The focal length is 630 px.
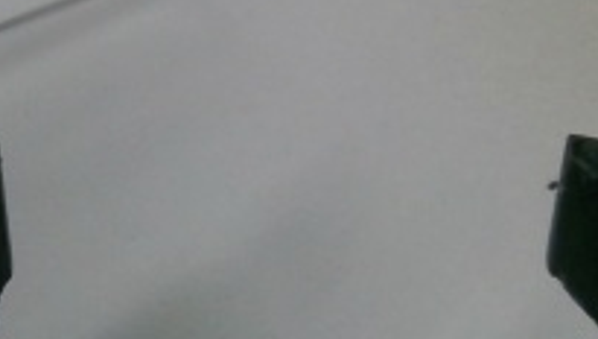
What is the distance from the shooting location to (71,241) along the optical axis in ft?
0.480

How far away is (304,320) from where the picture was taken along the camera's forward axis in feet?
0.486

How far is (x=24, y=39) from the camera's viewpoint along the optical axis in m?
0.179

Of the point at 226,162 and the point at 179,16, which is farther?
the point at 179,16

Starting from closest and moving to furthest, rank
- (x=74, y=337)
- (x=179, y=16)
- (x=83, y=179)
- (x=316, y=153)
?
(x=74, y=337) → (x=83, y=179) → (x=316, y=153) → (x=179, y=16)

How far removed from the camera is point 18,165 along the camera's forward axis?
0.155m

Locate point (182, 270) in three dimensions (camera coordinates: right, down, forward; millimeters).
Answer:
(-28, 24, 149)

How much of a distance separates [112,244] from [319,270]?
5.0cm

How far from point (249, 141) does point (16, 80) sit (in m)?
0.069

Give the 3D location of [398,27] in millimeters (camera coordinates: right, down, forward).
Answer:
(32, -47, 214)

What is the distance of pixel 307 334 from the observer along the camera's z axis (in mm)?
146

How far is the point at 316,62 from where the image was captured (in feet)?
0.646

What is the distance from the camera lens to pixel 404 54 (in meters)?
0.207

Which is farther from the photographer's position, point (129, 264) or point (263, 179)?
point (263, 179)

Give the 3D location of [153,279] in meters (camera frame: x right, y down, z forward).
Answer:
(-0.034, 0.025, 0.146)

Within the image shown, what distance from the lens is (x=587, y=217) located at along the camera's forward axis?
0.090 meters

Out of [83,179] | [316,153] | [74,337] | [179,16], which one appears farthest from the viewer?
[179,16]

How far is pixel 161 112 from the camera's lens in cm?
17.4

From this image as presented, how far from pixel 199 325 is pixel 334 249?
0.039 metres

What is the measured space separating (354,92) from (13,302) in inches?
4.40

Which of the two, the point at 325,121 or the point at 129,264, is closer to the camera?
the point at 129,264

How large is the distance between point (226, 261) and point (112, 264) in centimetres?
2.7

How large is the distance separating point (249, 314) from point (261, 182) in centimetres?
3.6
